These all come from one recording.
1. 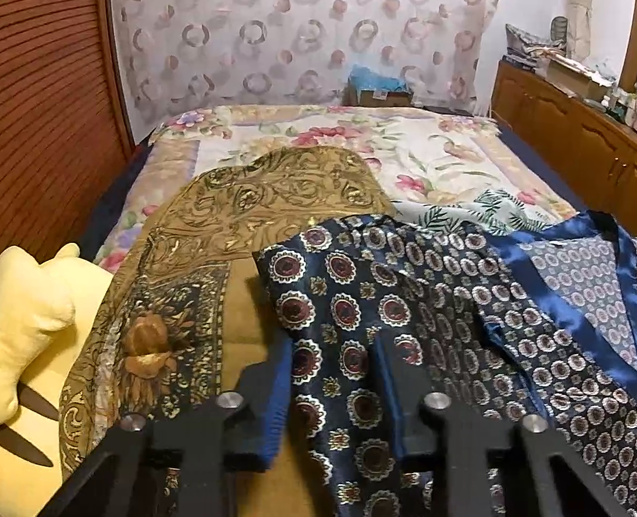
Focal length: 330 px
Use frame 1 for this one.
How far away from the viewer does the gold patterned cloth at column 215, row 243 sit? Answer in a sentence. The gold patterned cloth at column 215, row 243 sits 16.6 centimetres from the camera.
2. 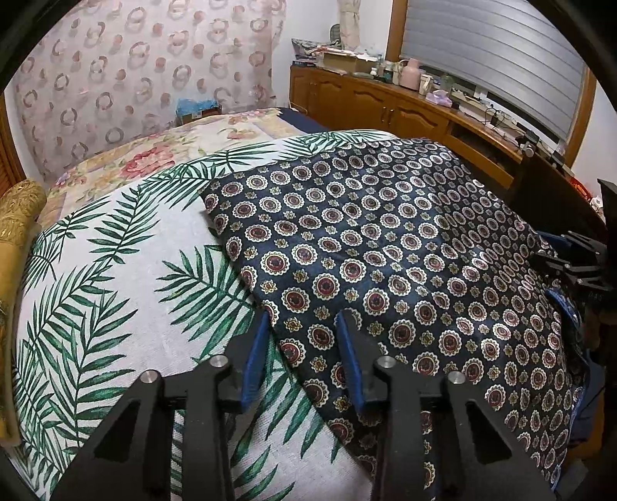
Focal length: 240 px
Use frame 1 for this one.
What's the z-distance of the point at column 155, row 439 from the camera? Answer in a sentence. The distance between the lens and the point at column 155, row 439 is 6.3 centimetres.
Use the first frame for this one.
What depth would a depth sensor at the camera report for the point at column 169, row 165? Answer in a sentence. Seen from the camera, the point at column 169, row 165 lies at a depth of 79.7 centimetres.
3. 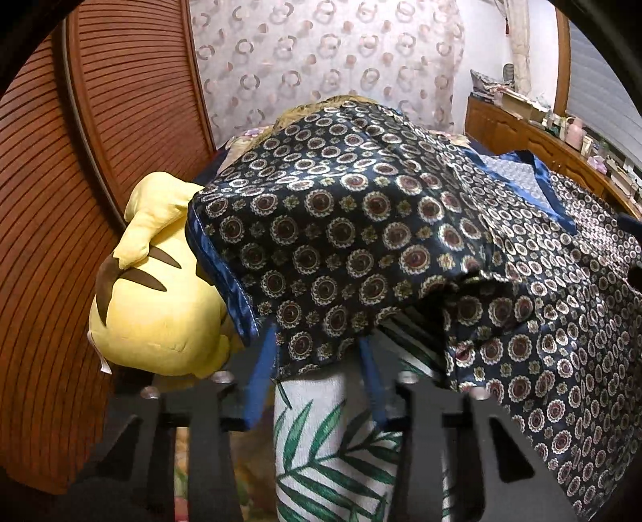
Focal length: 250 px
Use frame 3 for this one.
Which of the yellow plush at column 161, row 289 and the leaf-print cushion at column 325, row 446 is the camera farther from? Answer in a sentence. From the camera's viewpoint, the farther of the yellow plush at column 161, row 289 and the leaf-print cushion at column 325, row 446 is the yellow plush.
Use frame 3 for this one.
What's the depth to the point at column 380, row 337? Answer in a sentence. The picture puts the point at column 380, row 337 at a depth of 13.0 centimetres.
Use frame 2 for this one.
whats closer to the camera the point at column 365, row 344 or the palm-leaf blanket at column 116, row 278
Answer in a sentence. Of the point at column 365, row 344 and the palm-leaf blanket at column 116, row 278, nearest the camera position is the point at column 365, row 344.
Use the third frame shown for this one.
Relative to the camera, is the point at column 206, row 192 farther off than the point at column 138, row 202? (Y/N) N
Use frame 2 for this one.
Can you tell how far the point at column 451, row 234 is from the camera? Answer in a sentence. The camera sees the point at column 451, row 234 at a depth of 16.5 centimetres.
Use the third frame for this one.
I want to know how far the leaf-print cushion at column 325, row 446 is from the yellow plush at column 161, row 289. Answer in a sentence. The direct distance between the leaf-print cushion at column 325, row 446 and the yellow plush at column 161, row 289 works out to 29.8 centimetres.
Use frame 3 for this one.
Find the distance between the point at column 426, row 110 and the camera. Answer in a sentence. The camera's distance to the point at column 426, row 110 comes out to 166.1 centimetres.
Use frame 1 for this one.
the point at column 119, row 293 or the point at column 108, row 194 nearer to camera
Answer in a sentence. Of the point at column 119, row 293 and the point at column 108, row 194, the camera is closer to the point at column 119, row 293.
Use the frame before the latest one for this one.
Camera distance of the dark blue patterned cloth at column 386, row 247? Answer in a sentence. The dark blue patterned cloth at column 386, row 247 sits 15.2 centimetres from the camera.
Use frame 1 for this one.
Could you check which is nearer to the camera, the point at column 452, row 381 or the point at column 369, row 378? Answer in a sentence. Of the point at column 452, row 381 and the point at column 369, row 378, the one in front from the camera's view is the point at column 369, row 378.
